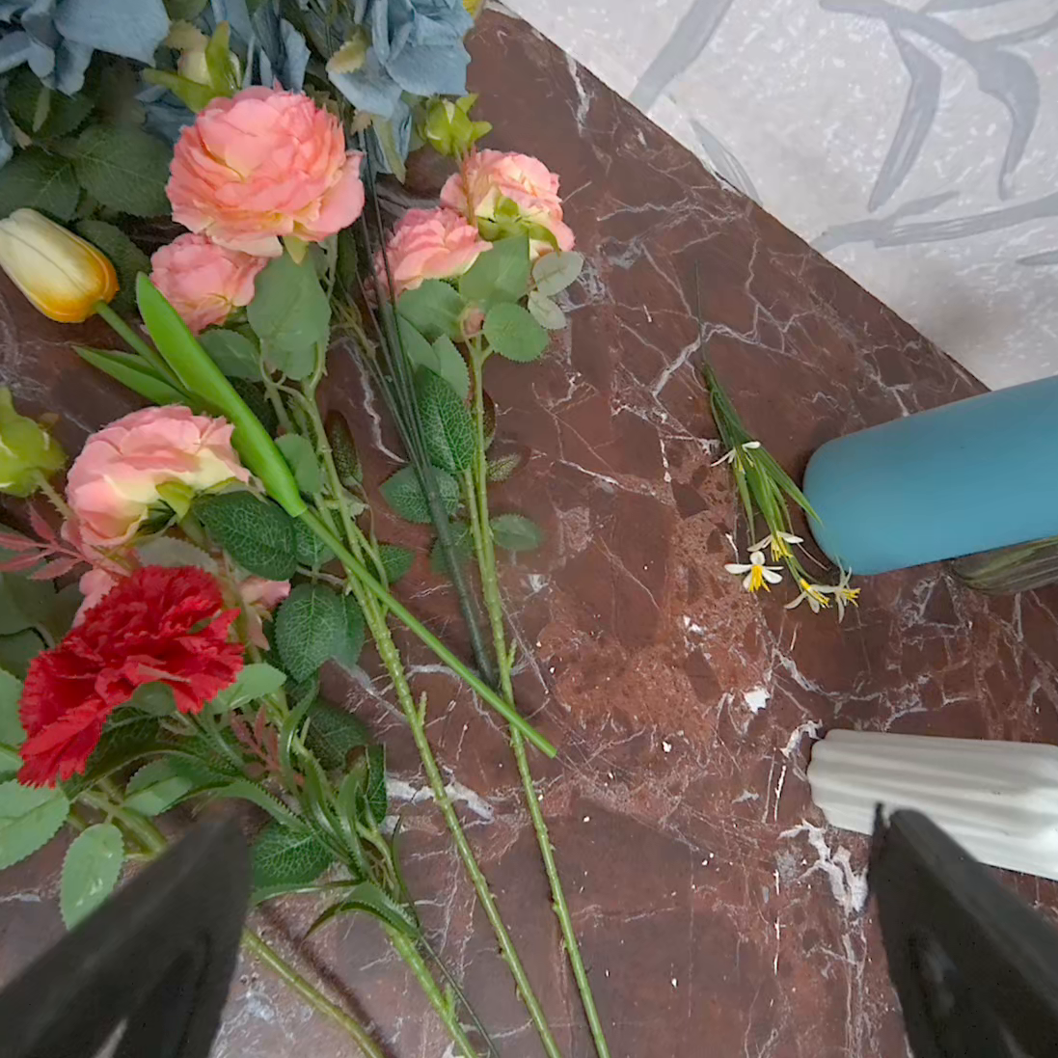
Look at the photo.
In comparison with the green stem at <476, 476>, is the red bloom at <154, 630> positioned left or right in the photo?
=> left
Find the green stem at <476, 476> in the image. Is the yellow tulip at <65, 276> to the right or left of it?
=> left
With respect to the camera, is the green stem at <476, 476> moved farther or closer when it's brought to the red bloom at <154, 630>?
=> closer
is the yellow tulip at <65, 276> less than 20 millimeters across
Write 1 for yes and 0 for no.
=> 0
